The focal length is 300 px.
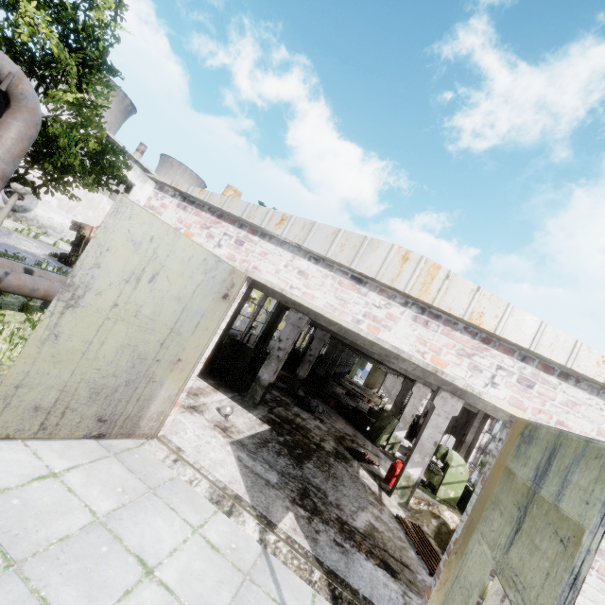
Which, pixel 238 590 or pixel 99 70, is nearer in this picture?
pixel 238 590

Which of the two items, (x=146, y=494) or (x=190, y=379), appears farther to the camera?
(x=190, y=379)

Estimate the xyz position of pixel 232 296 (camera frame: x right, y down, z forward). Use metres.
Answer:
(-1.49, -0.13, 6.38)

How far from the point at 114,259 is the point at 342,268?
3.94m

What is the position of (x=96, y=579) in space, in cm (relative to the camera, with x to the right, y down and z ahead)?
(-229, 308, 336)

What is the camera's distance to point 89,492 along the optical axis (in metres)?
4.35

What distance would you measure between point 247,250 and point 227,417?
5161 mm

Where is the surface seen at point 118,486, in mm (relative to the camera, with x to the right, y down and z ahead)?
(-2875, 2875, 4730)

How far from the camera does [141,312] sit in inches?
201

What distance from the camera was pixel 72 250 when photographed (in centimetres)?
1775

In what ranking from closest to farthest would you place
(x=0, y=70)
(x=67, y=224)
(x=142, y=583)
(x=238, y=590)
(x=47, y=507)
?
(x=142, y=583), (x=47, y=507), (x=238, y=590), (x=0, y=70), (x=67, y=224)

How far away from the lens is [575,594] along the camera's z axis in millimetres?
2301

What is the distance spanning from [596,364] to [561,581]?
3.46 m

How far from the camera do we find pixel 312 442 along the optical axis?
11.0 meters

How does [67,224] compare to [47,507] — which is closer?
[47,507]

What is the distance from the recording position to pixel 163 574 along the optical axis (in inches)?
150

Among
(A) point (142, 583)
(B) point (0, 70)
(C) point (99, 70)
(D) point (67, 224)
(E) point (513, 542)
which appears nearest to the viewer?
(E) point (513, 542)

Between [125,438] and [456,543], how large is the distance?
19.5 ft

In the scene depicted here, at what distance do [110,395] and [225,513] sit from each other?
2903 mm

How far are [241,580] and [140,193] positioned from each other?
112 ft

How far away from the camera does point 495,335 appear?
16.6 feet

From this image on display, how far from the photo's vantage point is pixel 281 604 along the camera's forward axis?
427 cm

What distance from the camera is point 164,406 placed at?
6.11 m
